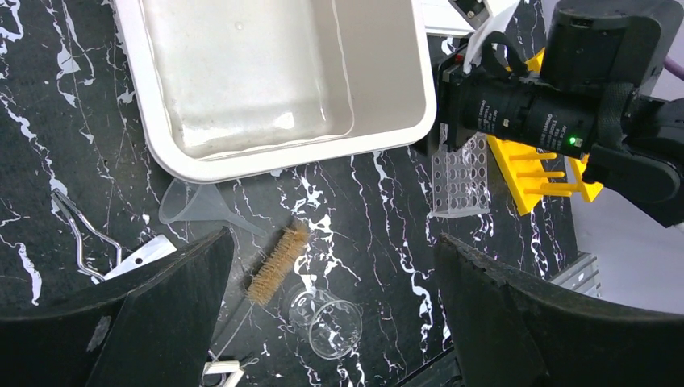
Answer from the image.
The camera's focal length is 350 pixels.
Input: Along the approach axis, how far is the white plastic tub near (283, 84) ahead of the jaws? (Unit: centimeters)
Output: Still 24.8 cm.
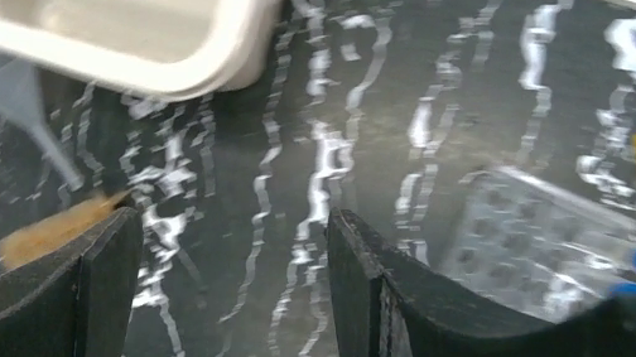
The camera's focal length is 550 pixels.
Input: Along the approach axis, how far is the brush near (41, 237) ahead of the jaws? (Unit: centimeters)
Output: Still 10.9 cm.
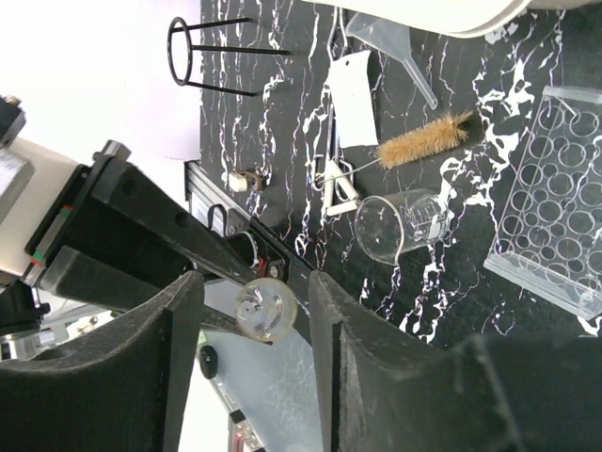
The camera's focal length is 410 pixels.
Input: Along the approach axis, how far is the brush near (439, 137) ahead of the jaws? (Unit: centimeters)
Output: Still 19.5 cm.
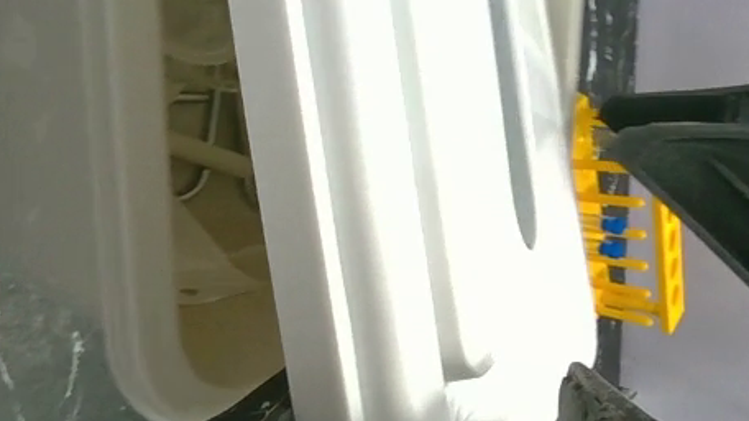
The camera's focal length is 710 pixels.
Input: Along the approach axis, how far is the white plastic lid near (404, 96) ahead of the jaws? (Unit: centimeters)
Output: Still 2.4 cm.
